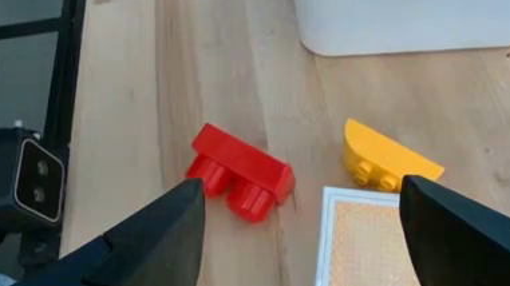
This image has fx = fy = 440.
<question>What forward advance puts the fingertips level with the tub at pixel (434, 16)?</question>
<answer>20.4 cm.</answer>
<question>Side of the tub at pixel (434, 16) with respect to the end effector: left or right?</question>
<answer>Right.</answer>
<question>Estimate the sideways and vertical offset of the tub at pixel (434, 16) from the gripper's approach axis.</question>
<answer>Right: 9.8 cm and up: 2.2 cm.</answer>
